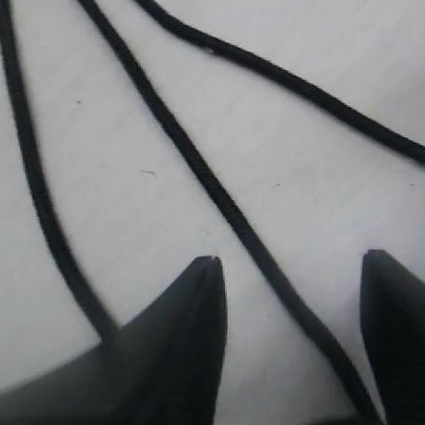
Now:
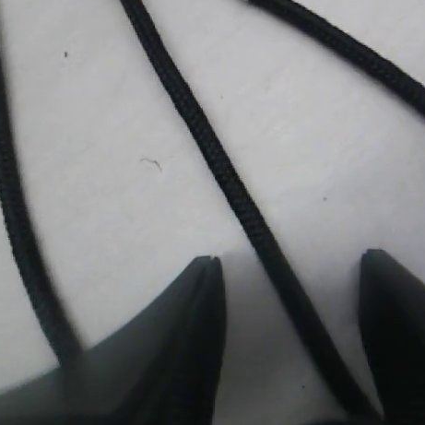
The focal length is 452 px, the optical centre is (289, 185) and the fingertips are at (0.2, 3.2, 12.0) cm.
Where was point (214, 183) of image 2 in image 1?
[200, 187]
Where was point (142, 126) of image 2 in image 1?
[140, 148]
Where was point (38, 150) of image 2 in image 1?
[61, 172]
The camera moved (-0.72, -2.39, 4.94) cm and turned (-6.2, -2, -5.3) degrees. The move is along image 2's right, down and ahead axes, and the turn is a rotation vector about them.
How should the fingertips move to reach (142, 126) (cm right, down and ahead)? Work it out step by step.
In image 1: (140, 148)
Lens distortion: small
With the camera's turn undone = (140, 148) rotated by (6.2, 2, 5.3) degrees = (161, 86)
Disparity in y = 86 - 126 = -40 px
Pixels from centre = 86 - 185 = -99 px
Depth = (focal length · move down - pixels from centre · move ahead) / disparity = (452 · (-2.39) - (-99) · 4.94) / (-40) = (-1080.28 - (-489.06)) / (-40) = -591.22 / (-40) = 14.8 cm
Right of the camera = (x - centre x) · depth / focal length = (142 - 289) · 14.8 / 452 = -4.8 cm
Down from the camera = (y - centre y) · depth / focal length = (126 - 185) · 14.8 / 452 = -1.9 cm
Offset = (right, down, depth) - fingertips = (-4.8, -1.9, 14.8) - (0.2, 3.2, 12.0) = (-5.0, -5.1, 2.8) cm
Between the fingers? no
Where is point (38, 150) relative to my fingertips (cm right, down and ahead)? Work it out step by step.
In image 1: (61, 172)
Lens distortion: small
With the camera's turn undone = (61, 172) rotated by (6.2, 2, 5.3) degrees = (82, 103)
Disparity in y = 103 - 150 = -47 px
Pixels from centre = 103 - 185 = -82 px
Depth = (focal length · move down - pixels from centre · move ahead) / disparity = (452 · (-2.39) - (-82) · 4.94) / (-47) = (-1080.28 - (-405.08)) / (-47) = -675.2 / (-47) = 14.4 cm
Right of the camera = (x - centre x) · depth / focal length = (38 - 289) · 14.4 / 452 = -8.0 cm
Down from the camera = (y - centre y) · depth / focal length = (150 - 185) · 14.4 / 452 = -1.1 cm
Offset = (right, down, depth) - fingertips = (-8.0, -1.1, 14.4) - (0.2, 3.2, 12.0) = (-8.2, -4.3, 2.4) cm
Between the fingers? no
